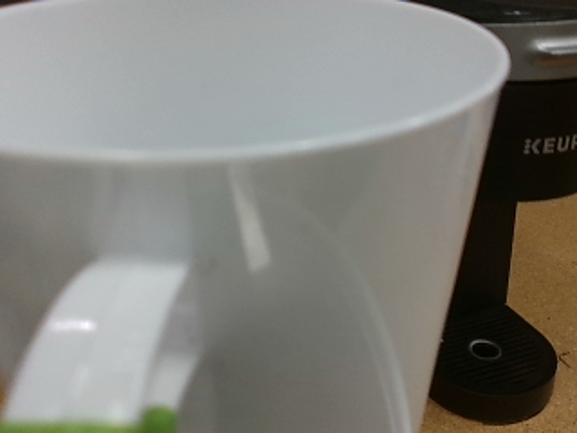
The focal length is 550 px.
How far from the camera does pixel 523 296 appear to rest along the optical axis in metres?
0.61

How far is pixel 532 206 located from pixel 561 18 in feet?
1.74

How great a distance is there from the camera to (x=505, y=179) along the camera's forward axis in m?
0.37

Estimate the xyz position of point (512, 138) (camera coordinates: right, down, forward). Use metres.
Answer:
(0.138, -0.050, 0.356)

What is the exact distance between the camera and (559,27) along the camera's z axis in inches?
12.83

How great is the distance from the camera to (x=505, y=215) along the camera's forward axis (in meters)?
0.50

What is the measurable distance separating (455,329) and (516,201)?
187mm

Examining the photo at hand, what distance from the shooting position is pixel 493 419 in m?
0.45

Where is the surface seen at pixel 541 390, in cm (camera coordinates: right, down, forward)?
(19.8, 14.1, 45.1)

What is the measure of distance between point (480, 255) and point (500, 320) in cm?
6.9

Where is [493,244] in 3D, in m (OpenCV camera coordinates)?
(0.180, 0.026, 0.511)

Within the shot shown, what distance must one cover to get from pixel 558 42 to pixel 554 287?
1.238 ft

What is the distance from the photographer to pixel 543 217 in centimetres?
78.6

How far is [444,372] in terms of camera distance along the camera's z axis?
0.47m

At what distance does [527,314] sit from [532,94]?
0.32 metres

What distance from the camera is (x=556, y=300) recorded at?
0.60 m

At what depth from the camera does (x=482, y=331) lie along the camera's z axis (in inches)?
20.30
